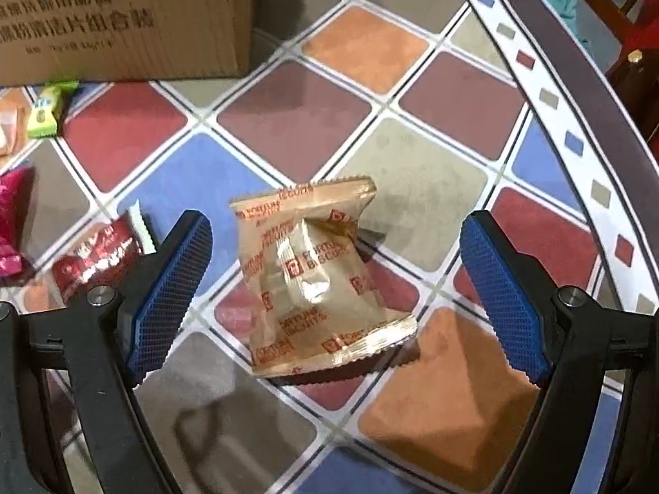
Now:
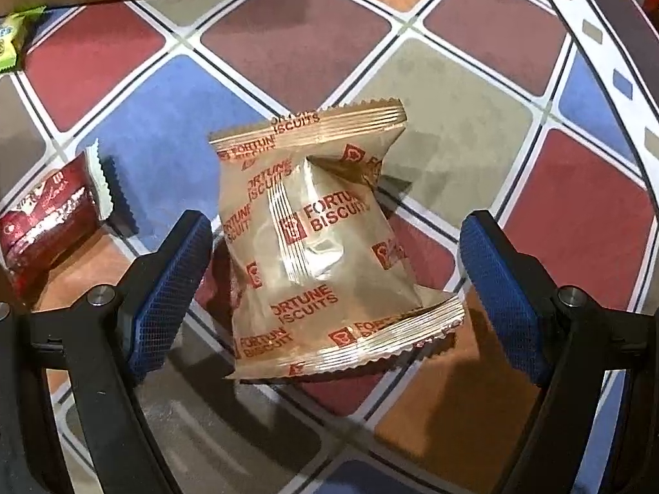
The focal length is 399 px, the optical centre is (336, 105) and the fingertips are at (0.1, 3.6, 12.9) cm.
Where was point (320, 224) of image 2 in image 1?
[313, 264]
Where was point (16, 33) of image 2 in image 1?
[55, 104]
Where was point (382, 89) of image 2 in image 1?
[363, 162]
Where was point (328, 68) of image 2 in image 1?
[320, 144]
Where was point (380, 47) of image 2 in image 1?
[362, 126]
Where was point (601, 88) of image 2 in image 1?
[552, 149]
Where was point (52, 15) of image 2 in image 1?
[85, 89]
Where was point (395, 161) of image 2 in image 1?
[373, 218]
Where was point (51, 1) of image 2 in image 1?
[83, 76]
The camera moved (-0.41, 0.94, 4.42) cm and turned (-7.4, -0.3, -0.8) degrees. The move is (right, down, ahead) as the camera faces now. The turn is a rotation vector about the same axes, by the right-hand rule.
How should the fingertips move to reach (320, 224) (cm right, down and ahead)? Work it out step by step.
Same point in image 1: (313, 264)
Lens distortion: too large to triangulate
Estimated depth ≈ 9.3 cm
Right of the camera = (x − centre x) × depth ÷ focal length = (320 − 336) × 9.3 ÷ 399 = -0.4 cm
Down from the camera = (y − centre y) × depth ÷ focal length = (224 − 105) × 9.3 ÷ 399 = 2.8 cm
From the fingertips = (right, down, depth) − fingertips = (-0.4, 2.8, 9.3) − (0.1, 3.6, 12.9) = (-0.5, -0.8, -3.6) cm
Between the fingers? maybe
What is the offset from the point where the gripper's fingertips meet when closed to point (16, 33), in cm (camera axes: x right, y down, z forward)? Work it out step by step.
Same point in image 1: (55, 104)
Lens distortion: too large to triangulate
Estimated depth ≈ 15.9 cm
Right of the camera ≈ -17.1 cm
Down from the camera ≈ -3.8 cm
From the fingertips = (right, down, depth) − fingertips = (-17.1, -3.8, 15.9) − (0.1, 3.6, 12.9) = (-17.2, -7.4, 3.0) cm
Between the fingers? no
